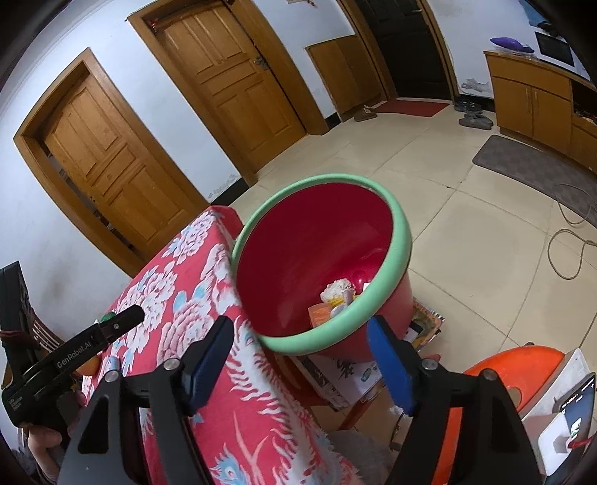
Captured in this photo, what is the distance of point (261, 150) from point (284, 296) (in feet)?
6.52

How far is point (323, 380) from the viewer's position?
0.40 metres

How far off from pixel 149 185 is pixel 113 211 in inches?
18.27

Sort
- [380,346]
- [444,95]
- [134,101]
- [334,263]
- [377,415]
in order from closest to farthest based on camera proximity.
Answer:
[380,346]
[334,263]
[377,415]
[134,101]
[444,95]

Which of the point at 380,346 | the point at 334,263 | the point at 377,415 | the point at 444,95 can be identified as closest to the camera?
the point at 380,346

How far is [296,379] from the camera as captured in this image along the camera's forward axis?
0.42 meters

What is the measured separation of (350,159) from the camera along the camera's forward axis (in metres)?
1.45

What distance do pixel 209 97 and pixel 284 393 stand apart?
2163 millimetres

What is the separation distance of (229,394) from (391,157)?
1.47 m

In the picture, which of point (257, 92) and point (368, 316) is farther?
point (257, 92)

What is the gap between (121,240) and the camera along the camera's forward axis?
1765 millimetres

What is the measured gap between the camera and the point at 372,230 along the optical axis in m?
0.34

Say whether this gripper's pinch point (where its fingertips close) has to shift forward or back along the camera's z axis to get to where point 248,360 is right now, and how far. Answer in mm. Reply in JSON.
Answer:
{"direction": "forward", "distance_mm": 48}

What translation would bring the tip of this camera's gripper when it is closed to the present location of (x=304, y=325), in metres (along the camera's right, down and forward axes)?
(0.008, 0.093, 0.303)

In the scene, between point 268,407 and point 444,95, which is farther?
point 444,95

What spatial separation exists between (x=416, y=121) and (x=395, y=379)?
6.560 feet

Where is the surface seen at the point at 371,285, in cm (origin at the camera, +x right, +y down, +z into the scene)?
(5.8, 2.1, 17.8)

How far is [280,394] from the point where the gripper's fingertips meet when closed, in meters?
0.07

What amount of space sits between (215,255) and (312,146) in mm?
1906

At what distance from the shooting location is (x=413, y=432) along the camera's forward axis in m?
0.04

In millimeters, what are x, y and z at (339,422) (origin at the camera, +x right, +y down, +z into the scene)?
(116, 467, 530)

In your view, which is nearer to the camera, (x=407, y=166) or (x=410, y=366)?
(x=410, y=366)

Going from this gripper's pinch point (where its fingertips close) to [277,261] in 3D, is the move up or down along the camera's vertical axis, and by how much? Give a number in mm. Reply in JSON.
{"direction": "up", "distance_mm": 32}

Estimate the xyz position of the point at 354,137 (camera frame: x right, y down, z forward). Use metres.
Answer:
(0.454, -1.004, 1.668)

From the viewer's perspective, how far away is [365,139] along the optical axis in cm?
156.1

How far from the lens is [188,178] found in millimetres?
1598

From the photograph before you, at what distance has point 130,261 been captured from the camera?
1654mm
